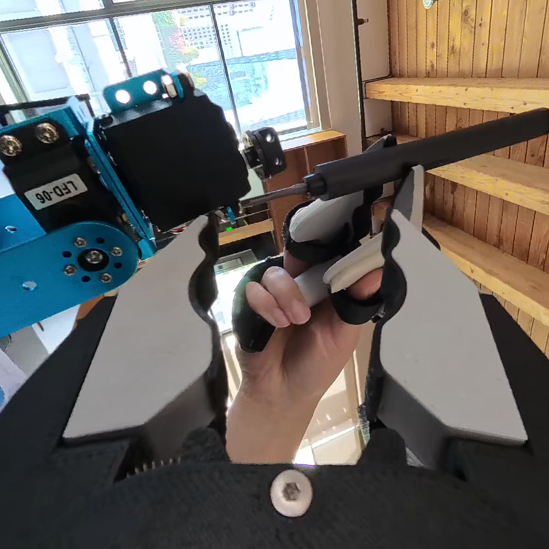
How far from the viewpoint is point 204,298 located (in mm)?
108

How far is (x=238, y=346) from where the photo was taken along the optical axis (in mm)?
253

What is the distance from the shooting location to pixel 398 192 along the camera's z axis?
0.18 meters

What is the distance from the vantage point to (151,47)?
293.2cm

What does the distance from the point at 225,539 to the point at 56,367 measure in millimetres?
50

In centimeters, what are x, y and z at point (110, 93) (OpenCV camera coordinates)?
(-5.4, -6.1, 12.0)

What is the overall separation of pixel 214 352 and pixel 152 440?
0.02 m

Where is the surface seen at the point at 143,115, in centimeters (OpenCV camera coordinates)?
(-4.2, -5.2, 11.6)

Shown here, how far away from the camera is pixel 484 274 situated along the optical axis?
8.121 ft

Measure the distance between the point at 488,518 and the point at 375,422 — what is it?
0.03 m

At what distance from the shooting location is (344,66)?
9.995ft

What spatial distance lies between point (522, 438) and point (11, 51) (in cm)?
380.4

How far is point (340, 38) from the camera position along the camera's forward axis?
9.602 feet

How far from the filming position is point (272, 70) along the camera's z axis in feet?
10.52

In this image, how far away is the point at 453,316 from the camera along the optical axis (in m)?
0.08

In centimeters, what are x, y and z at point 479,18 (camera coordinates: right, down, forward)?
(135.5, -169.1, 211.1)
